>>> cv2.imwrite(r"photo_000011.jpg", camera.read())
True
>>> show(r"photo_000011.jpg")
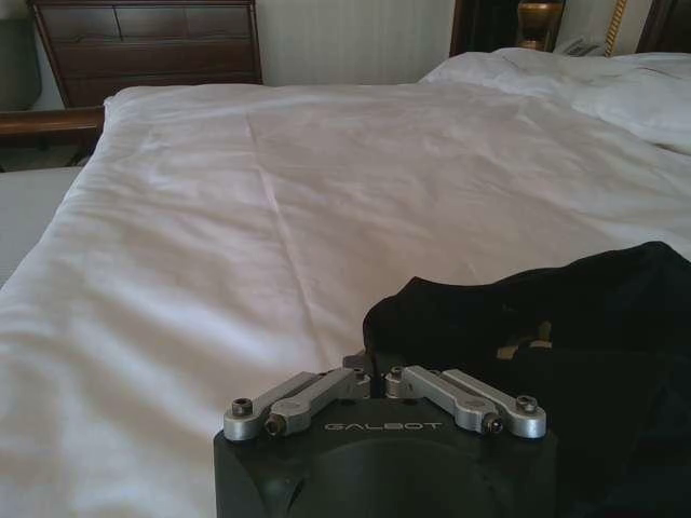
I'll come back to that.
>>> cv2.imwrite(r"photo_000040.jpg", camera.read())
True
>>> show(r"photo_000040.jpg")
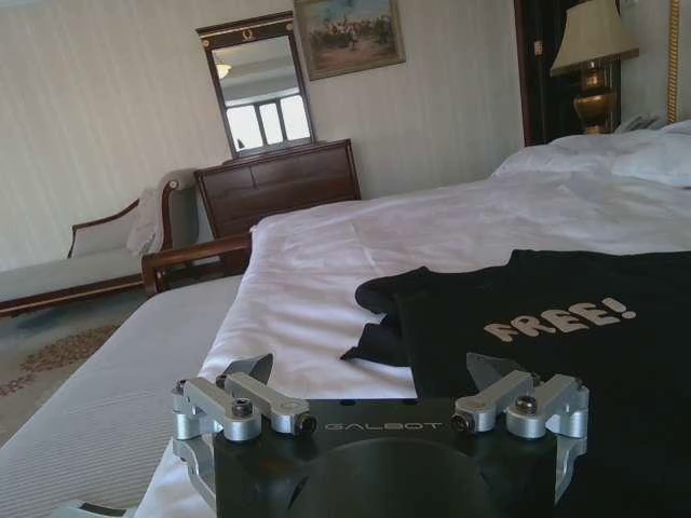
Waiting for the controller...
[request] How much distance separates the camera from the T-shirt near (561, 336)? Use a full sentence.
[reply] The estimated depth of the T-shirt near (561, 336) from the camera is 0.453 m.
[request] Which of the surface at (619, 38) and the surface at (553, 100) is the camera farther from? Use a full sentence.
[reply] Between the surface at (553, 100) and the surface at (619, 38), the one that lies farther from the camera is the surface at (553, 100).
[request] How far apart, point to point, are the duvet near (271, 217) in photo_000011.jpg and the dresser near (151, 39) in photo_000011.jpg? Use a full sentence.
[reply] Measured in 3D, the distance from the duvet near (271, 217) in photo_000011.jpg to the dresser near (151, 39) in photo_000011.jpg is 2.450 m.
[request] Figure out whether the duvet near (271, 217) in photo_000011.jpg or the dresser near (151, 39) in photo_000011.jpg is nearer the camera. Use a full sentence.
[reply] Looking at the dresser near (151, 39) in photo_000011.jpg and the duvet near (271, 217) in photo_000011.jpg, the camera sits closer to the duvet.
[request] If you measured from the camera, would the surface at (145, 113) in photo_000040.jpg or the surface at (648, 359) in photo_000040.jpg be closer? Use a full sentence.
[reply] Looking at the surface at (145, 113) in photo_000040.jpg and the surface at (648, 359) in photo_000040.jpg, what sits nearer the lens is the surface at (648, 359) in photo_000040.jpg.
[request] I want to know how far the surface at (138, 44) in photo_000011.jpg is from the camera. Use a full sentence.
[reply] The camera sees the surface at (138, 44) in photo_000011.jpg at a depth of 2.389 m.
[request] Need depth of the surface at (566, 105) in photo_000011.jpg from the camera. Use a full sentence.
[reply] From the lens, the surface at (566, 105) in photo_000011.jpg is about 1.049 m away.
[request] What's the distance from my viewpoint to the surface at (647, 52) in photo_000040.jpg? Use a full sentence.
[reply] The estimated depth of the surface at (647, 52) in photo_000040.jpg from the camera is 2.252 m.
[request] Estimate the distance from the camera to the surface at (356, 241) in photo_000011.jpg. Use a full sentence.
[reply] The distance between the lens and the surface at (356, 241) in photo_000011.jpg is 0.479 m.
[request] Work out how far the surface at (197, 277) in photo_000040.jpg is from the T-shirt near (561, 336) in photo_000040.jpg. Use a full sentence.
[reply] Between the surface at (197, 277) in photo_000040.jpg and the T-shirt near (561, 336) in photo_000040.jpg, the distance is 3.440 m.
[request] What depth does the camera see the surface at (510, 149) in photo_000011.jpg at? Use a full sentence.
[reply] From the lens, the surface at (510, 149) in photo_000011.jpg is about 0.747 m away.
